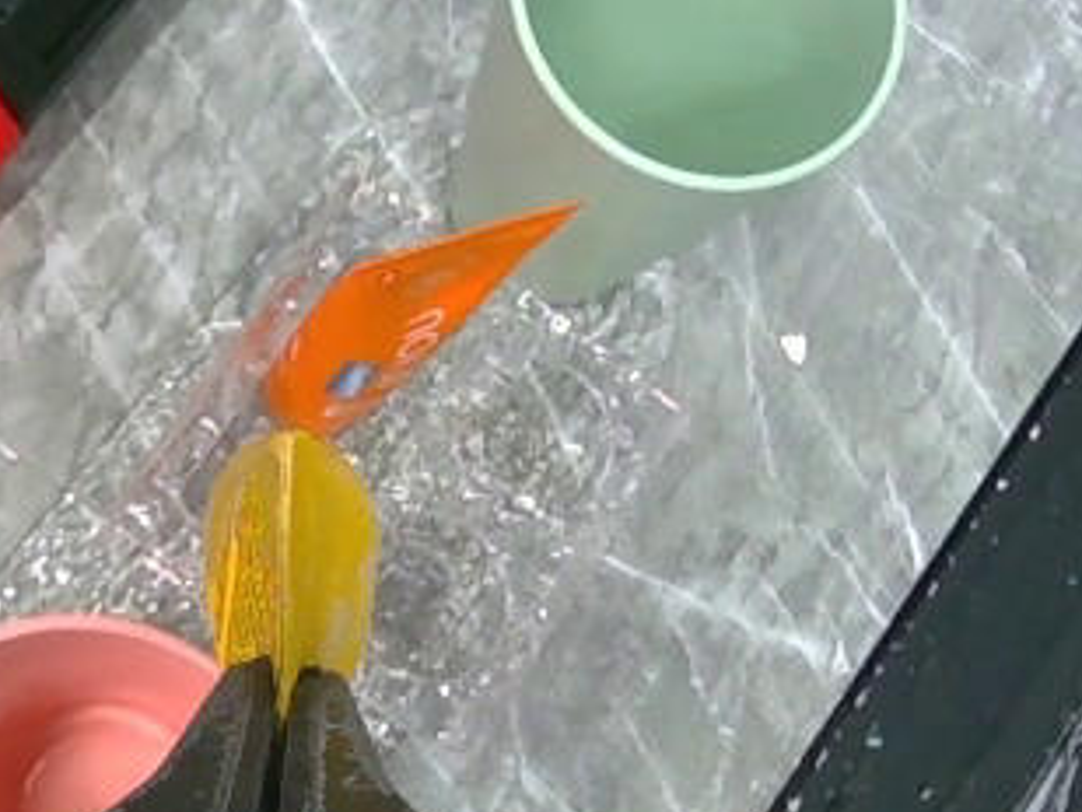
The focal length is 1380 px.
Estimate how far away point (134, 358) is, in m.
0.391
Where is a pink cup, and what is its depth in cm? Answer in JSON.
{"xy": [29, 754], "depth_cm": 35.7}
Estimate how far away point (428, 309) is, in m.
0.281
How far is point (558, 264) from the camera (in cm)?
36.2
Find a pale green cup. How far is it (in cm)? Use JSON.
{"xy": [698, 22], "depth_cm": 35.0}
